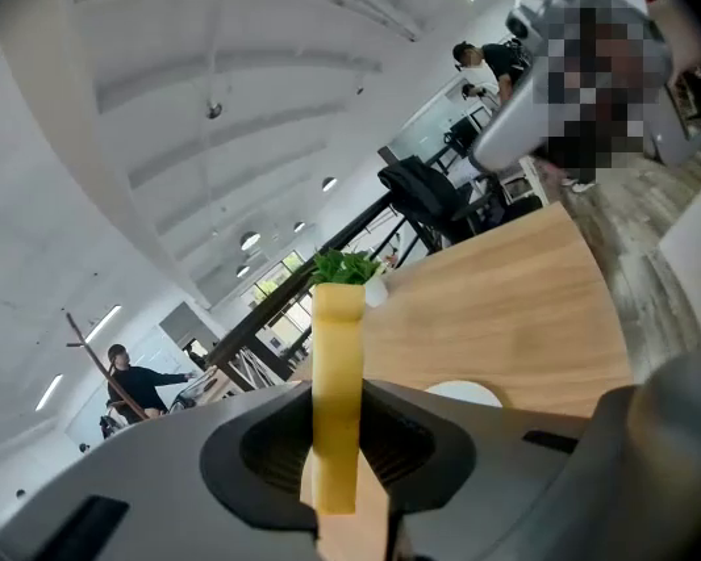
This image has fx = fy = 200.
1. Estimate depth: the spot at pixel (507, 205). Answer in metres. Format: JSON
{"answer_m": 1.18}
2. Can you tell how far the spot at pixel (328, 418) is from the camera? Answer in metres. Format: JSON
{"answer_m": 0.08}
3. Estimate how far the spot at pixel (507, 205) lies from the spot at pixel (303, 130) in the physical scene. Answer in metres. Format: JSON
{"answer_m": 5.18}
